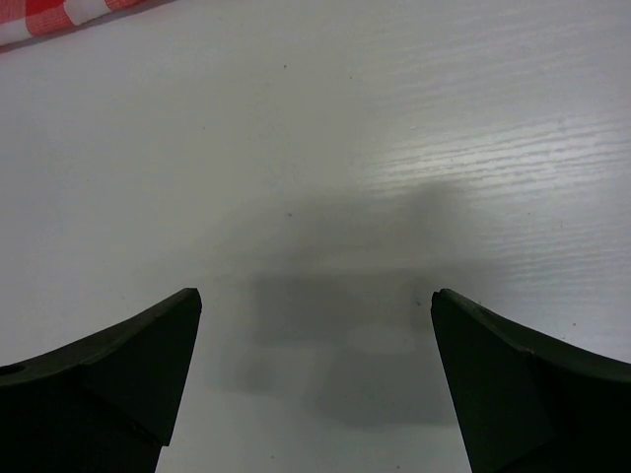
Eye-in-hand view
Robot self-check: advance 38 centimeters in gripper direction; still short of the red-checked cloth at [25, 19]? no
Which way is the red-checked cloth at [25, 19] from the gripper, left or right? left
